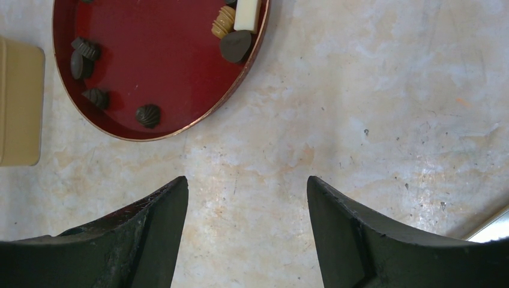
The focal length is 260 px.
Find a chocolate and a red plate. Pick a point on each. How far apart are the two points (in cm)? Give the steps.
Chocolate: pixel (149, 111), depth ~ 29.7 cm
Red plate: pixel (163, 68), depth ~ 30.6 cm
Gap in the image plane ~ 5.3 cm
Depth gap = 30.6 - 29.7 = 0.9 cm
Distance = sqrt(gap in the image plane**2 + depth gap**2) = sqrt(5.3**2 + 0.9**2) = 5.4 cm
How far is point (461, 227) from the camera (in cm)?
20.6
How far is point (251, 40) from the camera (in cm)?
24.8
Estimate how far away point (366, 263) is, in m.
0.074
